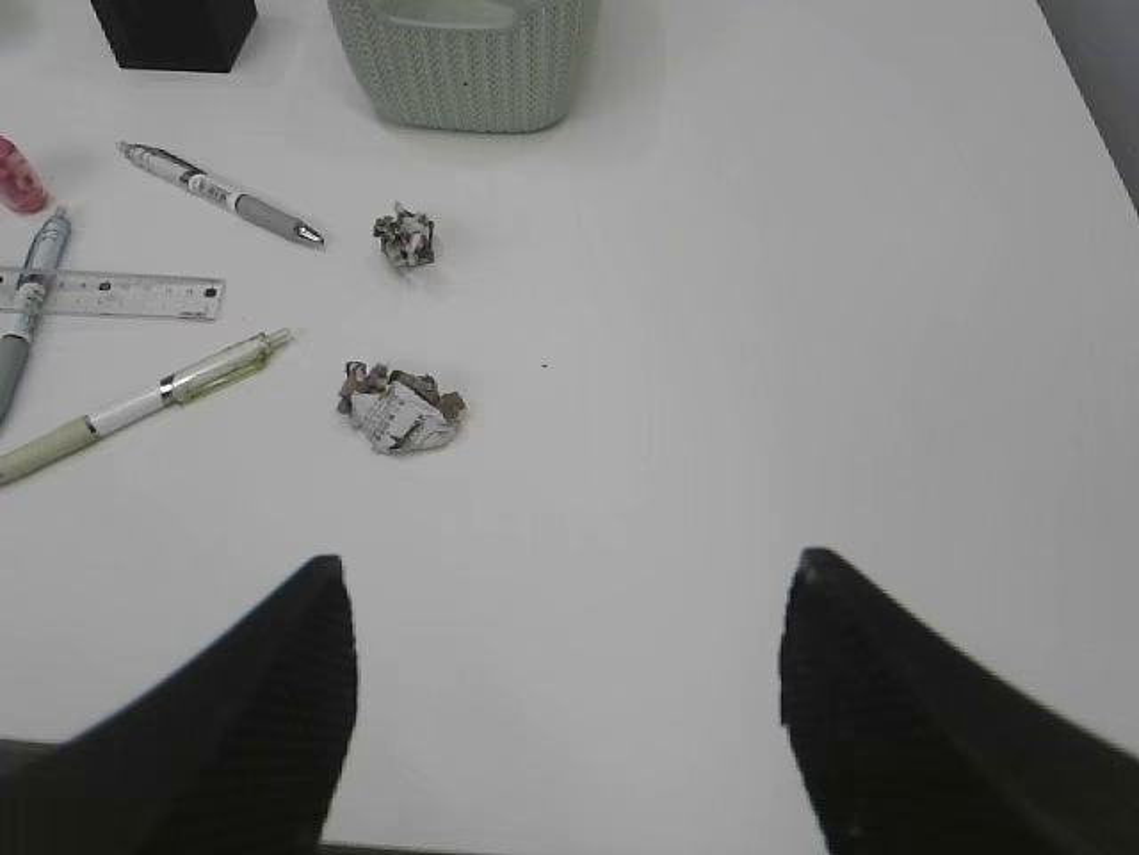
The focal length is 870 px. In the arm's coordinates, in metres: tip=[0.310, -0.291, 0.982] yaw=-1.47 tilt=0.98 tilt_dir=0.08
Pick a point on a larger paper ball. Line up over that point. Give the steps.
Larger paper ball: at (403, 407)
Spot straight below the gripper: (539, 797)
Offset right in the picture ≈ -0.060 m
Offset up in the picture ≈ 0.157 m
Picture right, in the arm's axes = (cos(yaw), sin(yaw)) = (cos(-1.47), sin(-1.47)) = (0.101, -0.995)
Picture up, in the arm's axes = (-sin(yaw), cos(yaw)) = (0.995, 0.101)
Move = offset right × picture right + offset up × picture up = -0.060 × (0.101, -0.995) + 0.157 × (0.995, 0.101) = (0.150, 0.076) m
Goal = tip + move = (0.310, -0.291) + (0.150, 0.076) = (0.460, -0.215) m
Distance to move = √(0.150² + 0.076²) = 0.168 m
Lined up to begin with (within 0.02 m)? 0.168 ≥ 0.02, so no
